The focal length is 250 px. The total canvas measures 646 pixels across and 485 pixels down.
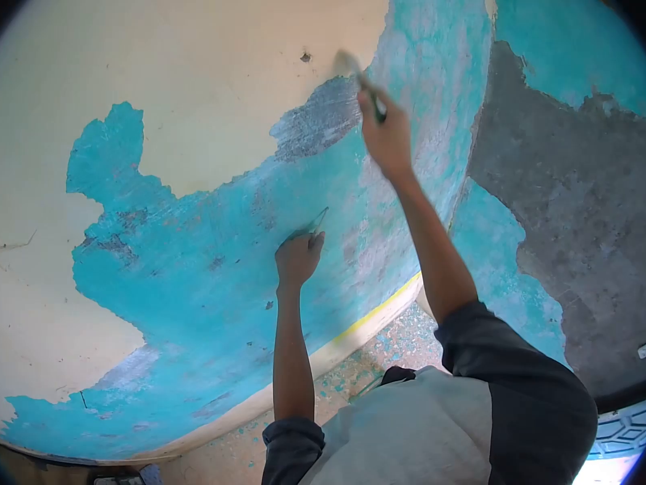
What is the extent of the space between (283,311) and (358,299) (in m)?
0.699

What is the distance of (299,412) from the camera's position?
358mm

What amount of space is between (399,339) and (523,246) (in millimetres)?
1421

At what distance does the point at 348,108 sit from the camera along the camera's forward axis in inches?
15.44

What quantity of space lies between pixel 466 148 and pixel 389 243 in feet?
1.638

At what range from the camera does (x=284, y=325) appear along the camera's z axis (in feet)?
1.419

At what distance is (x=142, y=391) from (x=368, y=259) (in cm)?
90.0

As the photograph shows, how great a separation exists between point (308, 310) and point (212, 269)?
44.2 centimetres

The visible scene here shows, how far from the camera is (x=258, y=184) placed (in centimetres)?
38.8

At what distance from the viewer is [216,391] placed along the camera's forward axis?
0.834 meters

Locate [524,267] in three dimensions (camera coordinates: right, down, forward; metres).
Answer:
(0.971, 0.109, 0.897)

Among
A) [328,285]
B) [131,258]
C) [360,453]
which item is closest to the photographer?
[360,453]

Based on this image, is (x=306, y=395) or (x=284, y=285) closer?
(x=306, y=395)

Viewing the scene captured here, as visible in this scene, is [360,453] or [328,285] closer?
[360,453]

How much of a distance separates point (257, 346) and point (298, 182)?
0.588 meters

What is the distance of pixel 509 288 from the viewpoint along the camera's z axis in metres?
1.081

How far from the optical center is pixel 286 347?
0.412m

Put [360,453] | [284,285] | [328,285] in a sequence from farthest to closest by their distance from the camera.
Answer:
[328,285] > [284,285] > [360,453]

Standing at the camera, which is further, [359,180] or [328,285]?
[328,285]

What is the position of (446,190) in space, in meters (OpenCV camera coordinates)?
(0.521, -0.220, 0.939)

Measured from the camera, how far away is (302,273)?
0.486m

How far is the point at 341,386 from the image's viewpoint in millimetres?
1811

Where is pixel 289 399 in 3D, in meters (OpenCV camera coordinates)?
(-0.057, 0.272, 0.368)
